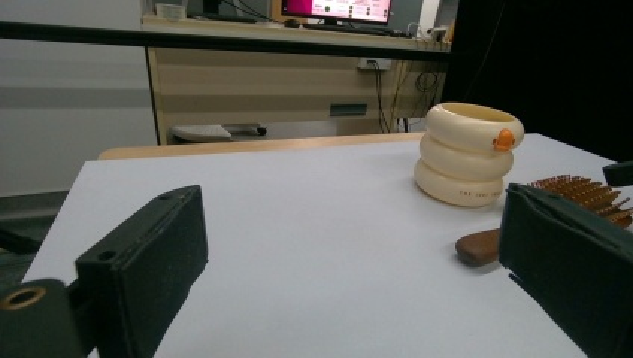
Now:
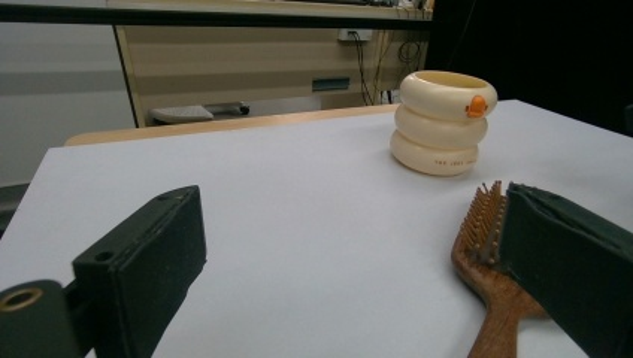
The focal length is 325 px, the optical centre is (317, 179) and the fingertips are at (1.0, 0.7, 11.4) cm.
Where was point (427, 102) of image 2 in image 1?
[454, 133]
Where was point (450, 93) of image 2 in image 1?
[477, 125]
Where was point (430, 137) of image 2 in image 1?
[455, 168]
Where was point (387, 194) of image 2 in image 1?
[411, 223]
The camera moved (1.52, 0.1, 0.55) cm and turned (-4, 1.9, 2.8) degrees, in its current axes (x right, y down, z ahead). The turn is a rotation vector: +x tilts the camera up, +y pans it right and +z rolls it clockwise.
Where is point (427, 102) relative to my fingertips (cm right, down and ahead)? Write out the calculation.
In image 1: (454, 133)
Lens distortion: small
With the camera's turn undone = (454, 133) rotated by (4, -1.9, -2.8) degrees = (440, 104)
Disparity in x = 440 - 427 = 13 px
Pixels from centre = 440 - 317 = 123 px
Depth = (focal length · move right - pixels from centre · move ahead) / disparity = (325 · 1.52 - 123 · 0.55) / 13 = (494 - 67.65) / 13 = 426.35 / 13 = 32.8 cm
Right of the camera = (x - centre x) · depth / focal length = (427 - 317) · 32.8 / 325 = 11.1 cm
Down from the camera = (y - centre y) · depth / focal length = (102 - 179) · 32.8 / 325 = -7.8 cm
Offset = (right, down, depth) - fingertips = (11.1, -7.8, 32.8) - (1.0, 0.7, 11.4) = (10.1, -8.5, 21.4) cm
Between the fingers? no
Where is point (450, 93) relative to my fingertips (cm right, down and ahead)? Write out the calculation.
In image 1: (477, 125)
Lens distortion: small
With the camera's turn undone = (477, 125) rotated by (4, -1.9, -2.8) degrees = (463, 95)
Disparity in x = 463 - 450 = 13 px
Pixels from centre = 463 - 317 = 146 px
Depth = (focal length · move right - pixels from centre · move ahead) / disparity = (325 · 1.52 - 146 · 0.55) / 13 = (494 - 80.3) / 13 = 413.7 / 13 = 31.8 cm
Right of the camera = (x - centre x) · depth / focal length = (450 - 317) · 31.8 / 325 = 13.0 cm
Down from the camera = (y - centre y) · depth / focal length = (93 - 179) · 31.8 / 325 = -8.4 cm
Offset = (right, down, depth) - fingertips = (13.0, -8.4, 31.8) - (1.0, 0.7, 11.4) = (12.0, -9.1, 20.4) cm
Between the fingers? no
